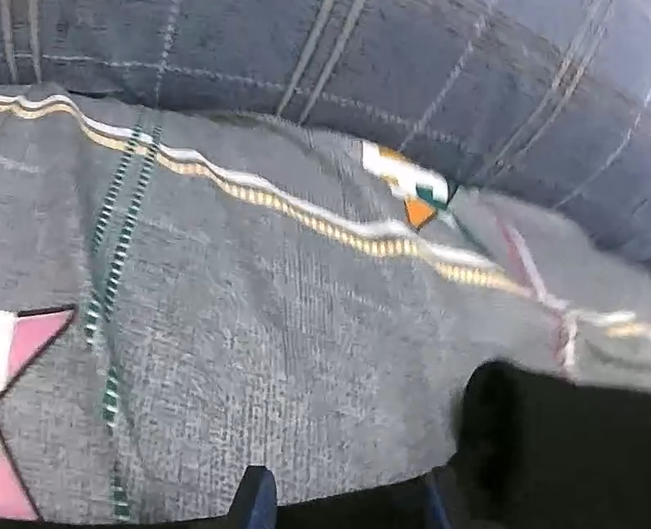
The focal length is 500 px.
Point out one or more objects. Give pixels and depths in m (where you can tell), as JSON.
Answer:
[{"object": "black pants", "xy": [590, 478]}, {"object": "grey bedspread", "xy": [207, 332], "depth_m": 0.167}]

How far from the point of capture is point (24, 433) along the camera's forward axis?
119mm

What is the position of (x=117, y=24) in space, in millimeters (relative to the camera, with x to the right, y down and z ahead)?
(-100, -121, 212)

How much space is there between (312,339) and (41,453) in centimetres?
10.4

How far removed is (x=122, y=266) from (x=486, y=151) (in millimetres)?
254

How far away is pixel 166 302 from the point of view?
16.7 cm

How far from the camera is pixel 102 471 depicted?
0.12 meters

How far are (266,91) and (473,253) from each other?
5.62 inches

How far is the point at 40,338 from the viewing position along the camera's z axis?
0.14 meters

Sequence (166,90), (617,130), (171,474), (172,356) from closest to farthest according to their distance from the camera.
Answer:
1. (171,474)
2. (172,356)
3. (166,90)
4. (617,130)

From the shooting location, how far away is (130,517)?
0.392ft

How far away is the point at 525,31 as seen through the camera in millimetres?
264

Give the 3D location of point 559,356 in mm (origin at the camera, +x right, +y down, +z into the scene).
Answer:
(127, 47, 250)

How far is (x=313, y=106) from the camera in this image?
28.1cm

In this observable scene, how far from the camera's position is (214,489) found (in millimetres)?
136

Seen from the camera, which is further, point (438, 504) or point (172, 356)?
point (172, 356)

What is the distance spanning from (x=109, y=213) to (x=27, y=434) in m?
0.09

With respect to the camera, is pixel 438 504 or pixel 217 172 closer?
pixel 438 504
